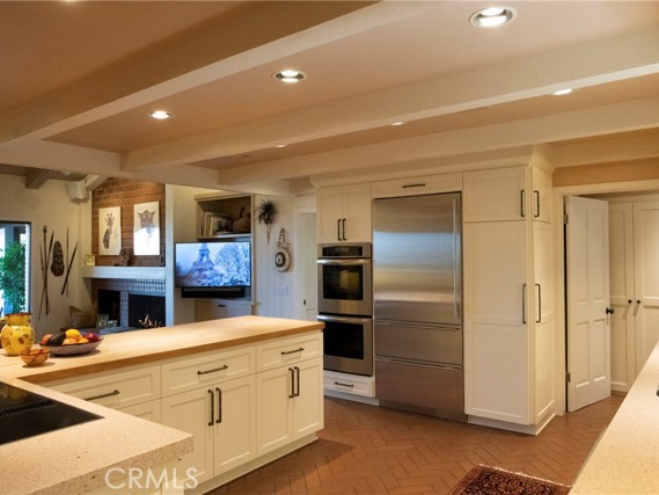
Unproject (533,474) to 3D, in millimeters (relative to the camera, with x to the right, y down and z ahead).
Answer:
(1326, 1476, 3115)

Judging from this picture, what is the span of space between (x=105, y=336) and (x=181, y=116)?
147cm

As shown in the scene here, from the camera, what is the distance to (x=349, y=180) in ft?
15.3

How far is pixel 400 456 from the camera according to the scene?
11.3 feet

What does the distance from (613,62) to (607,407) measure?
11.8 ft

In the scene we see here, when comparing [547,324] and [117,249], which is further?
[117,249]

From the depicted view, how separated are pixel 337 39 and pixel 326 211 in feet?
10.1

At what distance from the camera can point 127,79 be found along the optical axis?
231 centimetres

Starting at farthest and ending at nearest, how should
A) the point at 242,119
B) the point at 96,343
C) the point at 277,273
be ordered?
the point at 277,273, the point at 242,119, the point at 96,343

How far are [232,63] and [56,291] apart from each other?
25.9 ft

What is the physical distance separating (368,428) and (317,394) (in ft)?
2.31

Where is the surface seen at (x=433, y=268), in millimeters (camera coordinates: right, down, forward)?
(908, 182, 4191)

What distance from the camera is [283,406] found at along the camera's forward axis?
10.9 ft

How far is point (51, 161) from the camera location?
374 cm

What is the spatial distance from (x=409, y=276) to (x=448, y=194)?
0.81 meters

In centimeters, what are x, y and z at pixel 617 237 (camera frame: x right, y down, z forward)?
(296, -11, 490)

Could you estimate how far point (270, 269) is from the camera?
6364 millimetres

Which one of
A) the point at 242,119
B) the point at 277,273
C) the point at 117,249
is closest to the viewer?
the point at 242,119

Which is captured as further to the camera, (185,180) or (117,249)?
(117,249)

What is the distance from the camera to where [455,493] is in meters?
2.86

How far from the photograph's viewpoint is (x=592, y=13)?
1.83 m

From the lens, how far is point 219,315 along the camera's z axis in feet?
23.0

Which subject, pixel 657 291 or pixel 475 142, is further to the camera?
pixel 657 291
